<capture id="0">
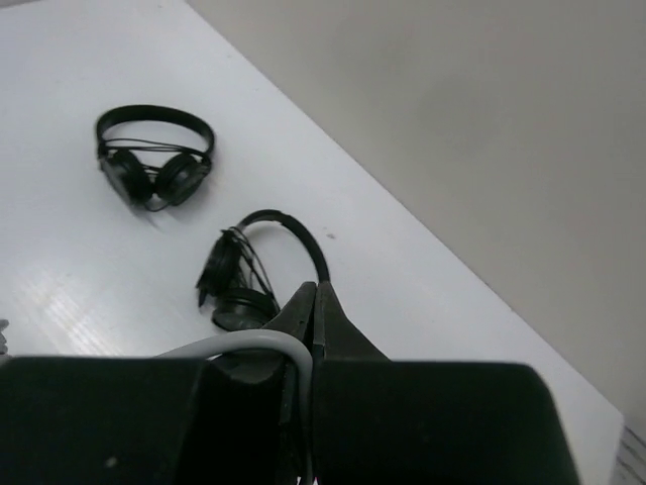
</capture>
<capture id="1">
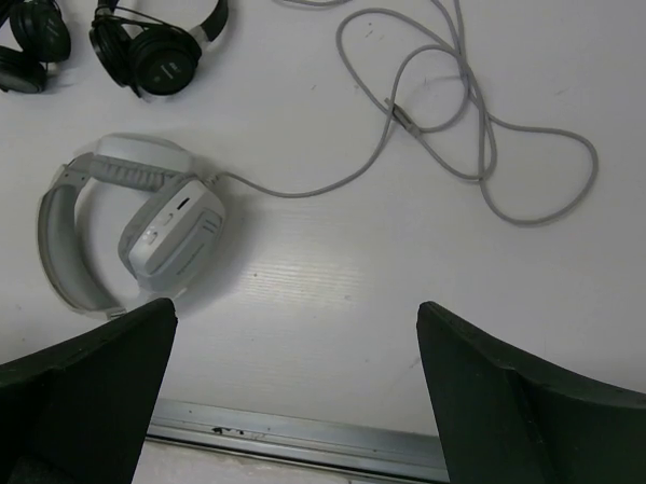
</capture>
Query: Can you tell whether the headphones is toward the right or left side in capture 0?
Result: Left.
